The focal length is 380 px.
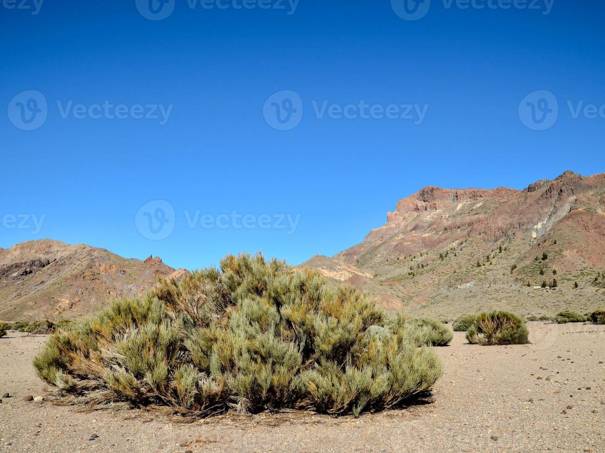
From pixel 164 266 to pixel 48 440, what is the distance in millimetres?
63699

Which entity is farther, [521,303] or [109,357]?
[521,303]

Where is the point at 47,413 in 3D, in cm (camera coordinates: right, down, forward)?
(-419, 309, 625)

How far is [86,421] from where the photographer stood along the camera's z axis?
19.0 ft

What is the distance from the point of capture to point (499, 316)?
53.3ft

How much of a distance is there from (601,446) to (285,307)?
182 inches

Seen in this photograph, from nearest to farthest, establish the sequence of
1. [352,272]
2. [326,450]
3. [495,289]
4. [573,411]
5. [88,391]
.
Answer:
[326,450]
[573,411]
[88,391]
[495,289]
[352,272]

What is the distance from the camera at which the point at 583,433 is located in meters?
4.86

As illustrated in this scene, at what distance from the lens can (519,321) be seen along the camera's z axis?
15594 millimetres

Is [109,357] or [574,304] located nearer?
[109,357]

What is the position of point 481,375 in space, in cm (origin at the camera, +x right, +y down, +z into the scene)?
(440, 367, 923)

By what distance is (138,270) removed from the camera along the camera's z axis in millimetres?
63799

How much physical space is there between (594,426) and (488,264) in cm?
7347

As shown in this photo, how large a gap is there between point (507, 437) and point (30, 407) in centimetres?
757

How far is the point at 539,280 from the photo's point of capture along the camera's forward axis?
54578 mm

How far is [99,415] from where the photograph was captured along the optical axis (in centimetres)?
609

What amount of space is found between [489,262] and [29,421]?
257ft

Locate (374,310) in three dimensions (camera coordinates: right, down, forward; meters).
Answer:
(1.37, 1.62, 7.19)

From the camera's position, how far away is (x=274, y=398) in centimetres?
600

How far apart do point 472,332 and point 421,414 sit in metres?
12.1

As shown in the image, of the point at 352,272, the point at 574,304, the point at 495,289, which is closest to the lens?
the point at 574,304

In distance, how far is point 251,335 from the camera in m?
6.18

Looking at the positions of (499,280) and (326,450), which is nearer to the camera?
(326,450)
